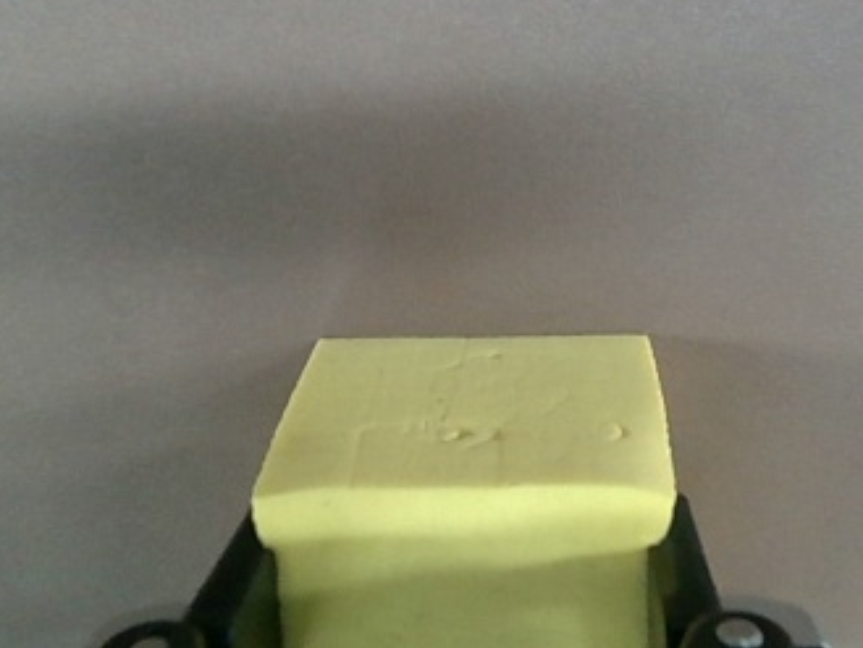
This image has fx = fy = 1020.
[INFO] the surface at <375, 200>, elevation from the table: 0.0 centimetres
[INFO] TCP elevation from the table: 3.0 centimetres
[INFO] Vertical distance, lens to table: 18.0 centimetres
